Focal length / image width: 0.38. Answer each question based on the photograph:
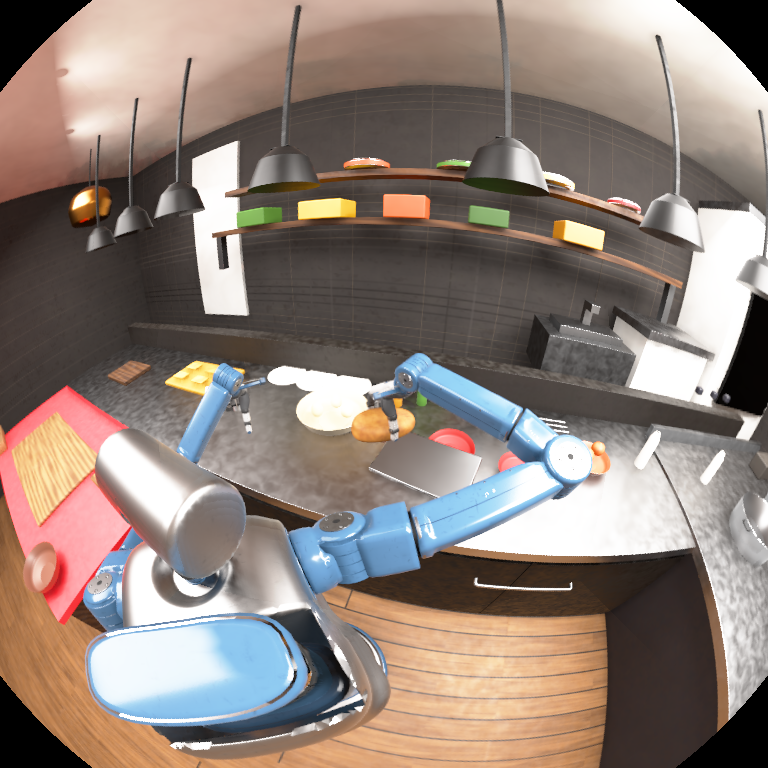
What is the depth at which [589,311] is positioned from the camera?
1.682 meters

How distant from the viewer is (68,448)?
105.9cm

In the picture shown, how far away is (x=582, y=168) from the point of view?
1483mm

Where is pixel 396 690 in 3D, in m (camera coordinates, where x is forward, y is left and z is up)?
(0.918, -0.066, -1.620)

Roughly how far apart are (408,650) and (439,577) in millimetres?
630

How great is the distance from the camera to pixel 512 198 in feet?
5.965

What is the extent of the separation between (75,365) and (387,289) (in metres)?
4.290

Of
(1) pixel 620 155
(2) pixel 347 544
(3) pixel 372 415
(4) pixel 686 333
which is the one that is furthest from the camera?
(4) pixel 686 333

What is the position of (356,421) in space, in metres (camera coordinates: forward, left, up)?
(0.925, 0.088, -0.120)

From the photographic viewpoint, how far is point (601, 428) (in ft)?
4.616

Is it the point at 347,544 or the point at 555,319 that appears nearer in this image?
the point at 347,544

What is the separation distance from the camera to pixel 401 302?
252.6cm

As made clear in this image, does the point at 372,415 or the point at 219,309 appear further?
the point at 219,309

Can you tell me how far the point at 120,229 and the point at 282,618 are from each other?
238.1cm

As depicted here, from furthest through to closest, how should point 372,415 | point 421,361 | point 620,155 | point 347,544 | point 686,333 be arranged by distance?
point 686,333
point 620,155
point 372,415
point 421,361
point 347,544

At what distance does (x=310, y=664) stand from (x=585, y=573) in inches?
50.84

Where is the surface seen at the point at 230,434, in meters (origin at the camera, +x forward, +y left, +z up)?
(1.321, 0.780, -0.257)

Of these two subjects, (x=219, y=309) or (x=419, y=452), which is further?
(x=219, y=309)

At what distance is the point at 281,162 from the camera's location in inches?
35.32

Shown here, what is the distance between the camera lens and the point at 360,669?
0.258 metres

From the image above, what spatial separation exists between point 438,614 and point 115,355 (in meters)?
3.695

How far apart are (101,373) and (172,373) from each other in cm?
102.6

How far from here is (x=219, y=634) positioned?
16.5 centimetres
